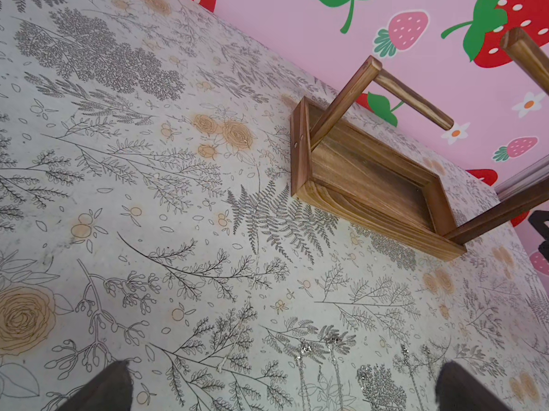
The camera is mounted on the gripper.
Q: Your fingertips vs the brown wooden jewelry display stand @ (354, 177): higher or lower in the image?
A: lower
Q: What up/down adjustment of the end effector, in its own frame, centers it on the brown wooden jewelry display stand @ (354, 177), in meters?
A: 0.09 m down
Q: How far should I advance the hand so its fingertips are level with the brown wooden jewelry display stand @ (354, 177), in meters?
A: 0.35 m
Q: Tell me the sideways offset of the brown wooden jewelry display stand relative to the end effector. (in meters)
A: 0.09 m right
